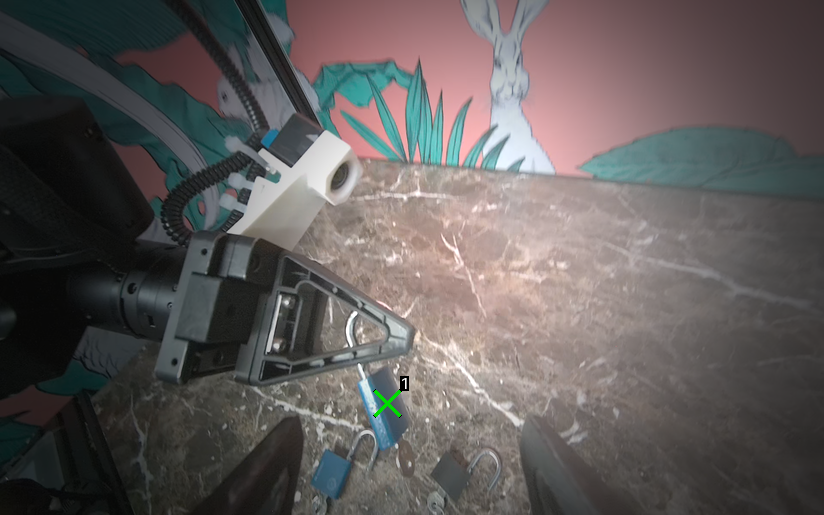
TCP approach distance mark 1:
5 centimetres
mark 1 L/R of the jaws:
left
